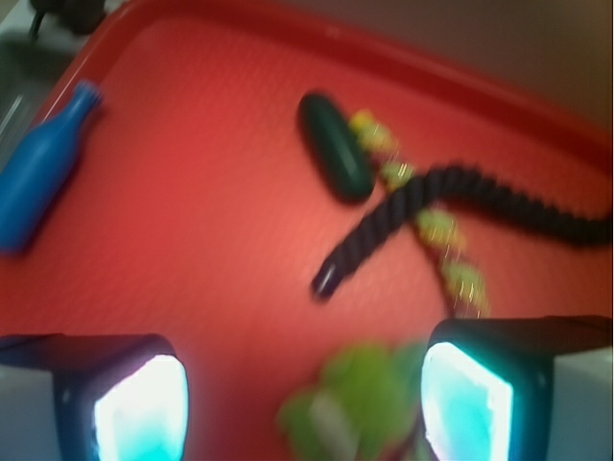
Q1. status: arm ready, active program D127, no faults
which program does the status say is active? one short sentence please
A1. the active program is D127.

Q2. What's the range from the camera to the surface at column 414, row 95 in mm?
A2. 203 mm

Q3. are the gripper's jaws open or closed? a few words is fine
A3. they're open

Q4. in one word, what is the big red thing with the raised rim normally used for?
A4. carrying

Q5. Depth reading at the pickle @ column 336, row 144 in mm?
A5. 178 mm

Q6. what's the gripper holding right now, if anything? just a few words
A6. nothing, it's empty

